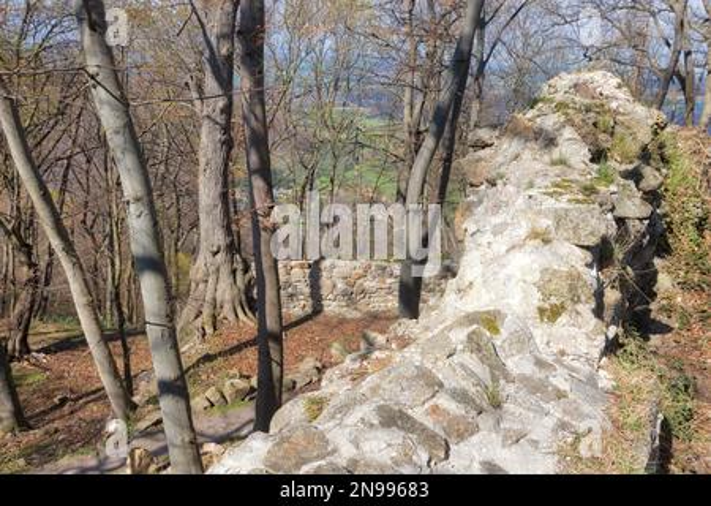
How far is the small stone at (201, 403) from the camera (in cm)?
825.8
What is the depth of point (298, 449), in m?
2.926
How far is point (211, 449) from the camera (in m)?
4.988
